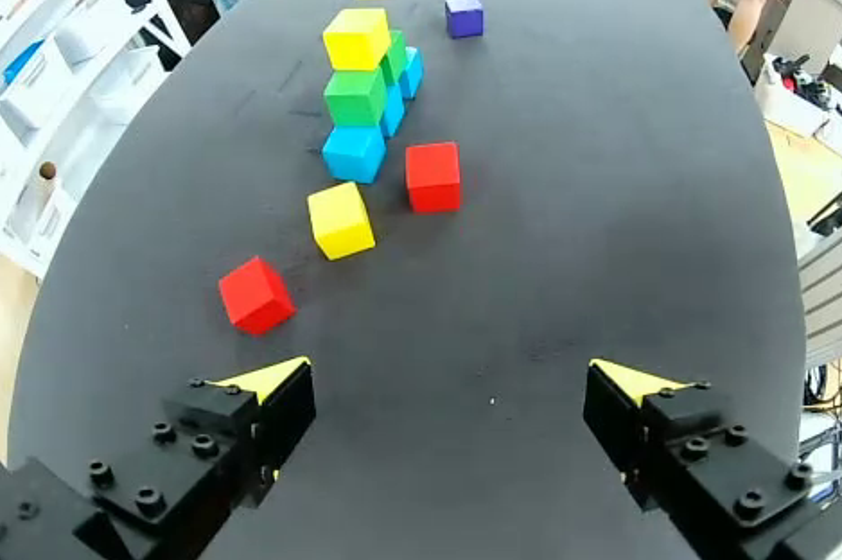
If the purple cube located at (464, 11) and the red cube located at (257, 300) exchange spots in this image, where does the purple cube located at (464, 11) sit relative to the red cube located at (257, 300), right or left?
Answer:
left
If the photo were flipped horizontally, which side would the red cube located at (257, 300) be on, right or left?
Answer:
right
